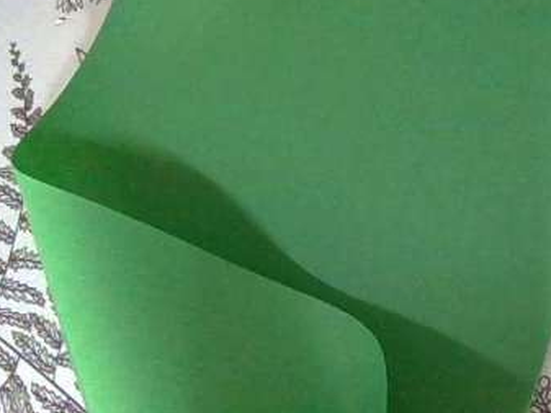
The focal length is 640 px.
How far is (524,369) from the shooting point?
0.291 ft

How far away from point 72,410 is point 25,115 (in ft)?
0.194

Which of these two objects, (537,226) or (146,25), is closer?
(537,226)

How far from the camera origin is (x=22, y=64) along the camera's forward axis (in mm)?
140

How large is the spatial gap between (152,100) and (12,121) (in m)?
0.033

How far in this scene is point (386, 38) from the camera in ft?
0.353

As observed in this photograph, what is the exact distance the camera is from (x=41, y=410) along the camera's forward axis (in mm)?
119

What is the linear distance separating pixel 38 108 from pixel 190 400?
0.067m

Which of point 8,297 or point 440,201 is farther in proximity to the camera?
point 8,297

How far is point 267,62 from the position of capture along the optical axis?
0.115 m

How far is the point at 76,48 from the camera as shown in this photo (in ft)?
0.445

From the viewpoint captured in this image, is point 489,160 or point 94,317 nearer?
point 489,160

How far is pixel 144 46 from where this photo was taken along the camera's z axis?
127mm

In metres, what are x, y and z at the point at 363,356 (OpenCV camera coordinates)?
(0.014, 0.023, 0.097)

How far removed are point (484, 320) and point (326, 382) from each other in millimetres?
26

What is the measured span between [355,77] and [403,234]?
28 mm

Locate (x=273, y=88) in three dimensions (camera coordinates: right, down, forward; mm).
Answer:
(0, -20, 114)

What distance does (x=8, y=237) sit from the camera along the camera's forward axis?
0.429 ft

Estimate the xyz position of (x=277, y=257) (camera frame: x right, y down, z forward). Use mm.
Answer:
(1, 8, 107)

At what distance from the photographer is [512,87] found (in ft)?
0.320

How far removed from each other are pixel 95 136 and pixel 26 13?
36 mm
